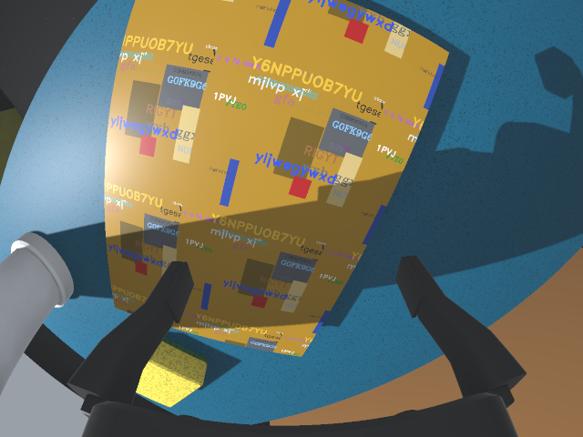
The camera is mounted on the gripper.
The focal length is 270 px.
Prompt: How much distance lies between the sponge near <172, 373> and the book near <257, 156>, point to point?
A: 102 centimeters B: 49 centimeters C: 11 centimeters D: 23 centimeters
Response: D: 23 centimeters

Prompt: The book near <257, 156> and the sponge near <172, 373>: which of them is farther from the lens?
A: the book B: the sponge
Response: B: the sponge

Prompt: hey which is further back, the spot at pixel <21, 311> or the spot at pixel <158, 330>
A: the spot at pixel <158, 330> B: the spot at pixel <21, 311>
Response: B: the spot at pixel <21, 311>

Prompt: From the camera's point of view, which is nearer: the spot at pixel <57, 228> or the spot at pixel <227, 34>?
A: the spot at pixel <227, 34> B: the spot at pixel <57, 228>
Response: A: the spot at pixel <227, 34>

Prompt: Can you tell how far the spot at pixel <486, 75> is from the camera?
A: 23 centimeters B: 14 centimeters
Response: B: 14 centimeters

